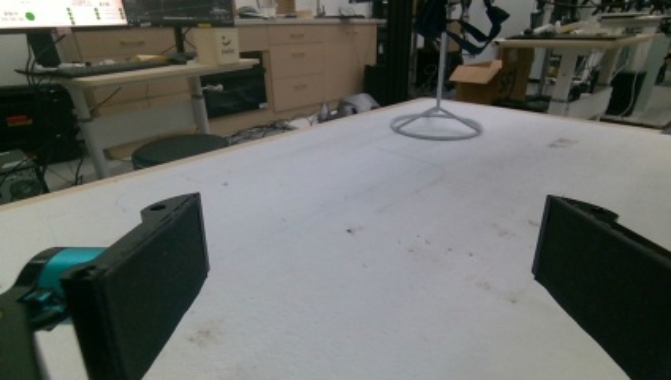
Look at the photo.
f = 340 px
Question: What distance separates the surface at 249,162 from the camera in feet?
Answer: 1.3 ft

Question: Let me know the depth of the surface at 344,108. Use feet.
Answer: 8.5 ft

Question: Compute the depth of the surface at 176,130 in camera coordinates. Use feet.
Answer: 6.3 ft

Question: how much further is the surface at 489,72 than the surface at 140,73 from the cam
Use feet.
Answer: 2.5 ft

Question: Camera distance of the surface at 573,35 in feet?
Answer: 5.9 ft

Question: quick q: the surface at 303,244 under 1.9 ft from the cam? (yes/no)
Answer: Yes

